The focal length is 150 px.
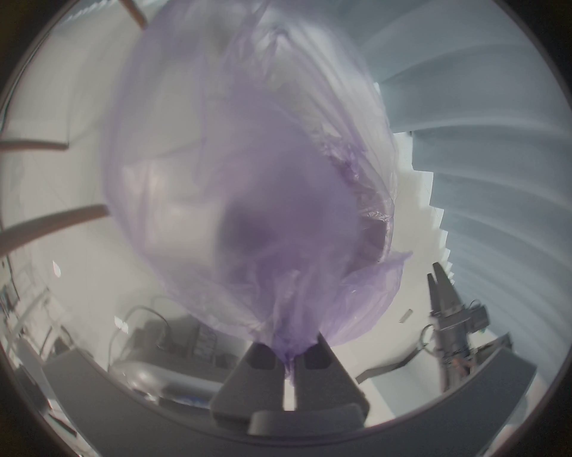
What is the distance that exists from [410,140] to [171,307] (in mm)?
926

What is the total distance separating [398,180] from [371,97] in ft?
0.911

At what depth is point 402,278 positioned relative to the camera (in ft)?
1.987

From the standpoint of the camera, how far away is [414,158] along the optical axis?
369 millimetres

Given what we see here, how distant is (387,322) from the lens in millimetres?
724

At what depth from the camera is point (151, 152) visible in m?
0.233

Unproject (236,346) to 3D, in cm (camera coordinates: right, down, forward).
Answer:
(-19.3, 46.0, 49.7)

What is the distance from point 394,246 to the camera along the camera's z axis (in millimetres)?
530

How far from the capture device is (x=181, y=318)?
41.8cm

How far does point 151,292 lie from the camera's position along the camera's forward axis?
372mm

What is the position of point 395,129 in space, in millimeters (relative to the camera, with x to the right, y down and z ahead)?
(293, -265, 310)

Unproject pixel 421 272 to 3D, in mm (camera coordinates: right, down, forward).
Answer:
(747, 240, 658)

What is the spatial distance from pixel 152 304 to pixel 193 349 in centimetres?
21.3

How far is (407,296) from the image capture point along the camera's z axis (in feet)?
2.255

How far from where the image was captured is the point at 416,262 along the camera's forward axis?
616mm
